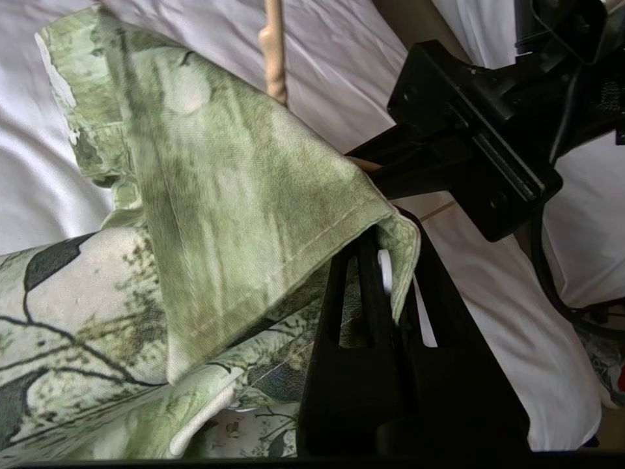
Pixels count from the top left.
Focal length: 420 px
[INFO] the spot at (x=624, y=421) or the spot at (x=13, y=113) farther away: spot at (x=624, y=421)
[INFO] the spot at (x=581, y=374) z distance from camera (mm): 481
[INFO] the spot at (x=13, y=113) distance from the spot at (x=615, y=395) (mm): 1460
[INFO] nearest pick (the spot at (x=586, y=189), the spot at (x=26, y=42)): spot at (x=26, y=42)
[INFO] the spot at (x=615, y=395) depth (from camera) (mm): 1140
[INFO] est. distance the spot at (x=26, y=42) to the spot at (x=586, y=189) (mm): 1047
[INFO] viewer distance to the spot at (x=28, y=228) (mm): 345
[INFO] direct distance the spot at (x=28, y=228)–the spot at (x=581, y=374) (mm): 583
